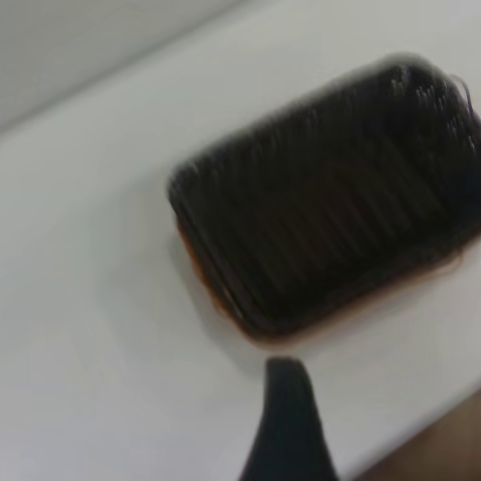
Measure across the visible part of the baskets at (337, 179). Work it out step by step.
Real size ≈ 20.3 cm
Edges: (300, 102), (388, 286)
Size in pixels = sqrt((388 - 300)^2 + (286 - 102)^2) = 204 px
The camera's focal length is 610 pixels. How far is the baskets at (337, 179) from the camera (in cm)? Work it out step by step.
Distance = focal length * real size / size in pixels = 610 * 20.3 / 204 = 60.7 cm
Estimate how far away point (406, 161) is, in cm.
65.7
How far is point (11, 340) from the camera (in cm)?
66.4
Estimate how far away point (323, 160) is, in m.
0.661
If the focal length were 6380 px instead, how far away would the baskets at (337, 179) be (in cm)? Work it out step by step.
Distance = focal length * real size / size in pixels = 6380 * 20.3 / 204 = 634.9 cm
